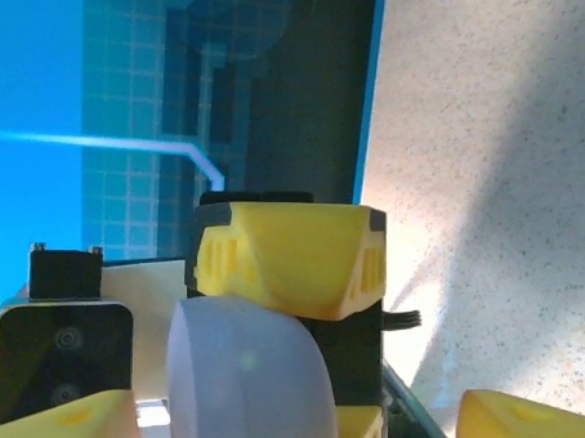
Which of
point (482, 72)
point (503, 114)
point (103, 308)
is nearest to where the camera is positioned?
point (103, 308)

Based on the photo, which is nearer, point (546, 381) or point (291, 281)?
point (291, 281)

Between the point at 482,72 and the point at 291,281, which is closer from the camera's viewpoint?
the point at 291,281

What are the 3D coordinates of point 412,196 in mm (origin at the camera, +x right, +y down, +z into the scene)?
(135, -25, 568)

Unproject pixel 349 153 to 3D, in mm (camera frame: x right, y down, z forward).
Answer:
(90, -102, 800)

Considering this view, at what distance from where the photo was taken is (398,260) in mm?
596

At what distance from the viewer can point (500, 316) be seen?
1.299 ft

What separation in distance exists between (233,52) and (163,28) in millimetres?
103

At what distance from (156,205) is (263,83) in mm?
242

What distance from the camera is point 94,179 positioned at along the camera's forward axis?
0.732 meters

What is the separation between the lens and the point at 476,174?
44.5 centimetres

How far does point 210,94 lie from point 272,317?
0.686m

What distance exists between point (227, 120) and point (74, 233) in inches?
11.08

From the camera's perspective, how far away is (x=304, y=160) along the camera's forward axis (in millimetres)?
786

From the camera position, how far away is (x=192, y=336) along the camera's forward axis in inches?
3.39

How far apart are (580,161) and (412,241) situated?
0.815 feet

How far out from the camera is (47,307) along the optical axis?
155 millimetres

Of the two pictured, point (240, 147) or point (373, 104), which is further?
point (240, 147)

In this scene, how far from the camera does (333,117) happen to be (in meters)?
0.783

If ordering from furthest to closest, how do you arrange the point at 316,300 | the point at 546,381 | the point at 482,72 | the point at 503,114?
1. the point at 482,72
2. the point at 503,114
3. the point at 546,381
4. the point at 316,300

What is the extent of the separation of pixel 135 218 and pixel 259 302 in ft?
2.260

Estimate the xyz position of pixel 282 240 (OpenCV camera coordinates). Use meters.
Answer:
(-0.002, 0.005, 0.110)

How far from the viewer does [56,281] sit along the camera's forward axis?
6.52 inches
